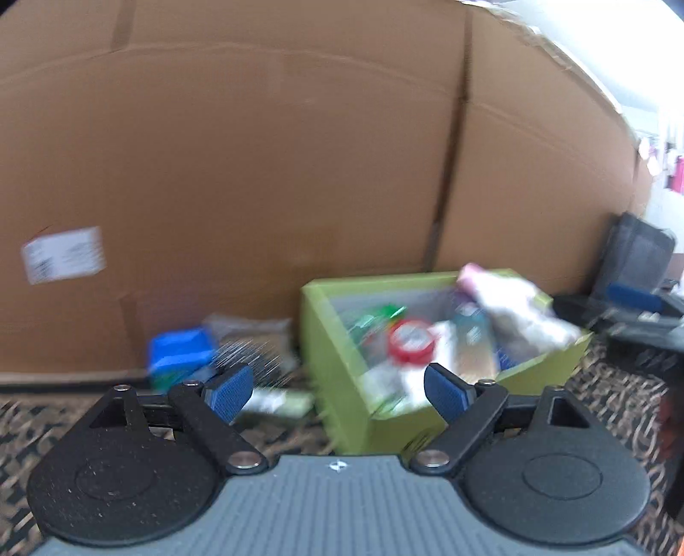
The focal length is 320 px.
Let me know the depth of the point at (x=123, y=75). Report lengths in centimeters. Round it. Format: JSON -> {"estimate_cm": 16}
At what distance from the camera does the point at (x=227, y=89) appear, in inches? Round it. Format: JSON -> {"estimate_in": 8}
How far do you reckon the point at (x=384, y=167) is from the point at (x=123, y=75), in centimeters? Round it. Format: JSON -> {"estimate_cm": 24}
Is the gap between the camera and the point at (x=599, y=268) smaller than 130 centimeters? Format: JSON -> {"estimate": true}
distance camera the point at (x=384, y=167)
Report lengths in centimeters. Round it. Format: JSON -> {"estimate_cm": 28}
